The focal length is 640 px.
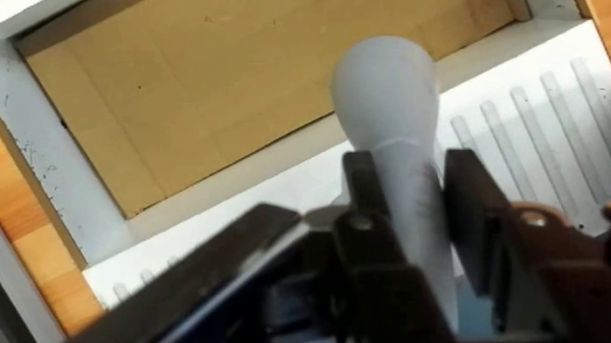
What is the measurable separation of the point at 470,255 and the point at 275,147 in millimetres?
312

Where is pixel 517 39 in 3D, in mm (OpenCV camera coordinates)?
(130, -82, 390)

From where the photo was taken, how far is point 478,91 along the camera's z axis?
35.6 centimetres

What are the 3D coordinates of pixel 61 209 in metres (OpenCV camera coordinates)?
(-0.149, 0.023, 0.396)

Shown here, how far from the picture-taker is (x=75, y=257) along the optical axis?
0.388 metres

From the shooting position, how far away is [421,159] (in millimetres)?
170

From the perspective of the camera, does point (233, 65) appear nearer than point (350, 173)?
No

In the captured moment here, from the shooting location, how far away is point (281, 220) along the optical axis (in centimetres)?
12.5

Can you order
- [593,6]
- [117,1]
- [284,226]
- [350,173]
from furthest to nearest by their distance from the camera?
[117,1]
[593,6]
[350,173]
[284,226]

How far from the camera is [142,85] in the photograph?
449mm

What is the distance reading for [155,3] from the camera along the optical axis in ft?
1.409

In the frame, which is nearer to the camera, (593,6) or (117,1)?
(593,6)

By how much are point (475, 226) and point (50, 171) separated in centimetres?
32.7

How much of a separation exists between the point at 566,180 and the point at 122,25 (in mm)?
302

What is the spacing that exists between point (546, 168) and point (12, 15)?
0.315 meters

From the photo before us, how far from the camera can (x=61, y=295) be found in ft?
1.276

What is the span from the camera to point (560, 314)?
94 millimetres

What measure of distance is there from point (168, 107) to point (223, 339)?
370mm

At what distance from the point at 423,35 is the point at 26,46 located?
27.3cm

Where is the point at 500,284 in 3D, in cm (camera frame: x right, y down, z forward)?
(4.0, 2.3, 13.2)

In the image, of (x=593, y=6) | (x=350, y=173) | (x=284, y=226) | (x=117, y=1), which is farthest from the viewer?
(x=117, y=1)

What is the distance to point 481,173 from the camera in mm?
152

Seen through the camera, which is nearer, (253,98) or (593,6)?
(593,6)
